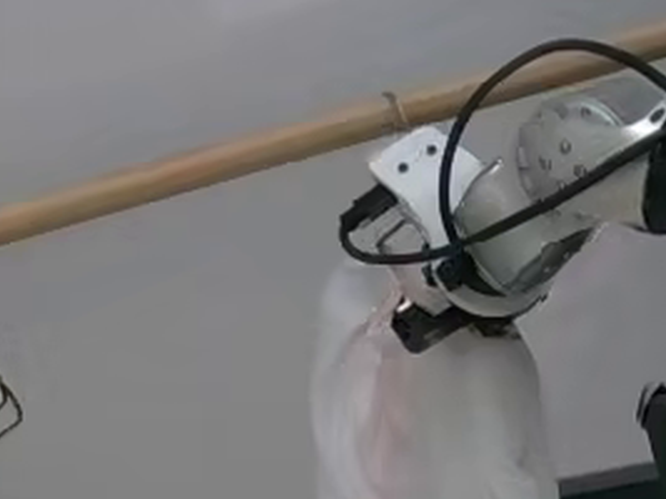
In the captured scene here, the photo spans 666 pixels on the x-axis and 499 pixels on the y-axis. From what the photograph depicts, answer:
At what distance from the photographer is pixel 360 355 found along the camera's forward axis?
2.004ft

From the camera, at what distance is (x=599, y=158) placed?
0.445 meters

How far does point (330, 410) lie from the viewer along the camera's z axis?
2.071 ft

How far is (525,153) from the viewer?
19.25 inches

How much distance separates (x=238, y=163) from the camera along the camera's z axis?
67.8 centimetres

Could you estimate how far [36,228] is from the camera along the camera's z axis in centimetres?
68.8

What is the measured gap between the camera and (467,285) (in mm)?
517

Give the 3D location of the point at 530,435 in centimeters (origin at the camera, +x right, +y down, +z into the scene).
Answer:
(11.1, 10.6, 56.8)

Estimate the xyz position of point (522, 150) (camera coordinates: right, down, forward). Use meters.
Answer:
(0.089, -0.046, 0.492)

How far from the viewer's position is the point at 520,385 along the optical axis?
56.5 cm

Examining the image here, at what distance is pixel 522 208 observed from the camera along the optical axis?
18.62 inches

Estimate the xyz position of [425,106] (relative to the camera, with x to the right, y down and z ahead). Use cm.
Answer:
(5.6, -8.9, 64.9)
